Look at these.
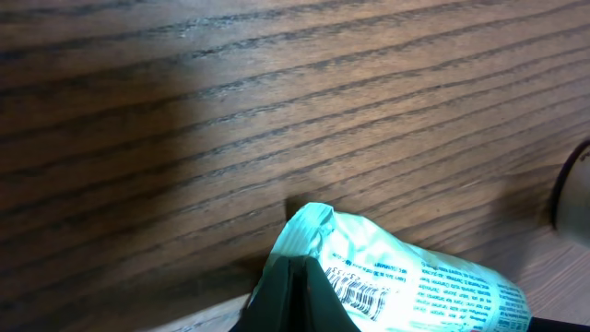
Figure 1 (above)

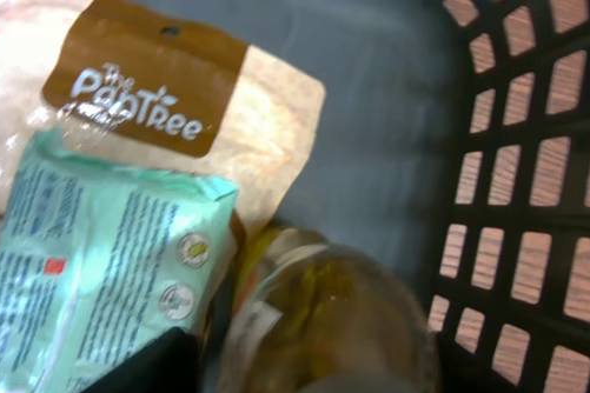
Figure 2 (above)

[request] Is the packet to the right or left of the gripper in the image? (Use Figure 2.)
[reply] left
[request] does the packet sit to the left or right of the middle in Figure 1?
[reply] right
